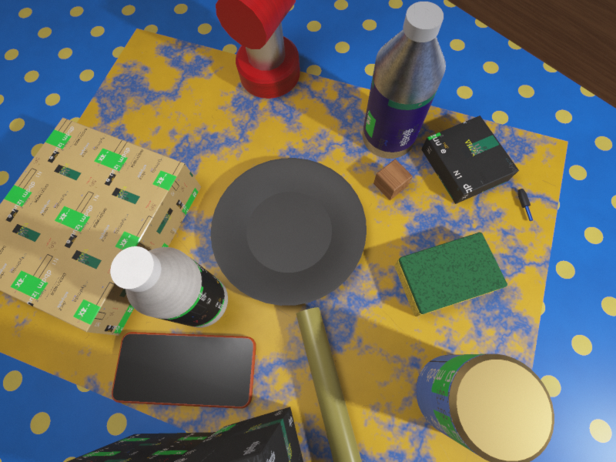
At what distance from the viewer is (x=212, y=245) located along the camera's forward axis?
41.0 centimetres

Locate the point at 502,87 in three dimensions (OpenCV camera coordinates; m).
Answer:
(0.253, -0.187, 0.485)

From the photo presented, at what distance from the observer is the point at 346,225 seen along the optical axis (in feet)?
1.377

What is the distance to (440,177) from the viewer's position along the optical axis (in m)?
0.441

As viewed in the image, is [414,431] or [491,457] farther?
[414,431]

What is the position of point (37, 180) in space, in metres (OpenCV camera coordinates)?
(-0.287, -0.054, 0.396)

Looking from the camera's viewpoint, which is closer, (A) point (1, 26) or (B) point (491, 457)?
(B) point (491, 457)

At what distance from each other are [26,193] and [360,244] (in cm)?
35.7

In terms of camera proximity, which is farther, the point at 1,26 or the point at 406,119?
the point at 1,26

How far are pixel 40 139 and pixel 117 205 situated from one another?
20.4 centimetres

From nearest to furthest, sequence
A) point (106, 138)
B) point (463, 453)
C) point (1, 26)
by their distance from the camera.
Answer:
point (463, 453) < point (106, 138) < point (1, 26)

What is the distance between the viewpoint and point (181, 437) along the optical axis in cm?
34.3

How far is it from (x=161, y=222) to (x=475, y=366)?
0.324 m

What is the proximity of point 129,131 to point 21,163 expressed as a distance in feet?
0.461

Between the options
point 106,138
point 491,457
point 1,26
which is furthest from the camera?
point 1,26

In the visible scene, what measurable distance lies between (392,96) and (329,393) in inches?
11.32

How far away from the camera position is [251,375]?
0.375 metres

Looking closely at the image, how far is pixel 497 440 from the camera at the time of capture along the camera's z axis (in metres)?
0.260

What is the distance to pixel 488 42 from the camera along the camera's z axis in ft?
1.671

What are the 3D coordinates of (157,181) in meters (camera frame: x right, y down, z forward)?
(-0.158, -0.052, 0.391)

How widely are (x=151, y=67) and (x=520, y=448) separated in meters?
0.583

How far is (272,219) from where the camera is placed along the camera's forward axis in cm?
43.3

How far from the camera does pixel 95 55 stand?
526 mm
